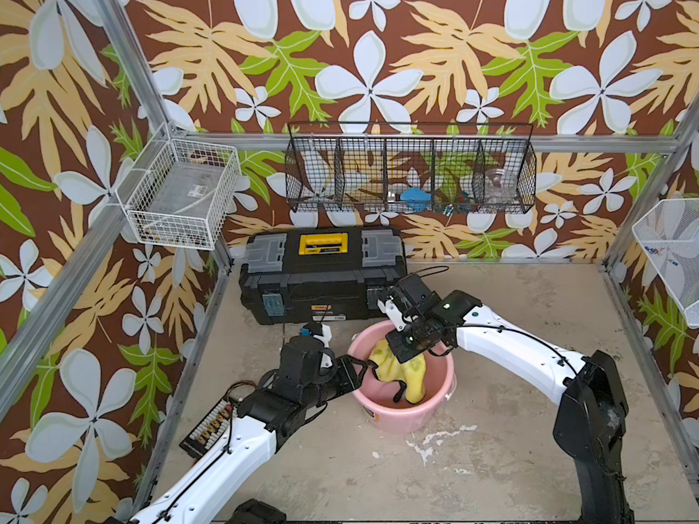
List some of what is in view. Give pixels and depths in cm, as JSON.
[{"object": "black plastic toolbox", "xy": [313, 272], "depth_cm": 96.6}, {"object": "blue object in black basket", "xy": [417, 198], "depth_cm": 96.3}]
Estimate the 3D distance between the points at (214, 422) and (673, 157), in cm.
123.6
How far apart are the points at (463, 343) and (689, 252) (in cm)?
65.4
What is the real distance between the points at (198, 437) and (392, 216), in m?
0.736
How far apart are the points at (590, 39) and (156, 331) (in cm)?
110.8
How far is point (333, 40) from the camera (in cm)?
80.0
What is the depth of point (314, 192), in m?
1.089
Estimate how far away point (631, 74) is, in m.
0.855
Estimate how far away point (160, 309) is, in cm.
93.4
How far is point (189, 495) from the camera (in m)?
0.456
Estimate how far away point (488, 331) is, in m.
0.589
